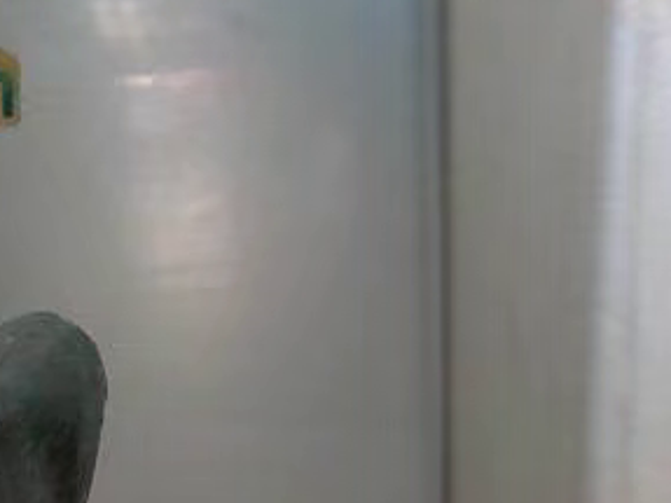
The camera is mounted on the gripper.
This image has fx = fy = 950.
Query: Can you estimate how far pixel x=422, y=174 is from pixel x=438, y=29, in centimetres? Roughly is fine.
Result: 7 centimetres
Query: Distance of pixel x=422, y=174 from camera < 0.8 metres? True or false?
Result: true
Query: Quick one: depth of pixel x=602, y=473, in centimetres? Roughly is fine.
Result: 96 centimetres
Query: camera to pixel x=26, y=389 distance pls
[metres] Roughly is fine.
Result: 0.08 metres
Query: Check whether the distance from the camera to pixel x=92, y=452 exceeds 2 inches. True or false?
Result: true
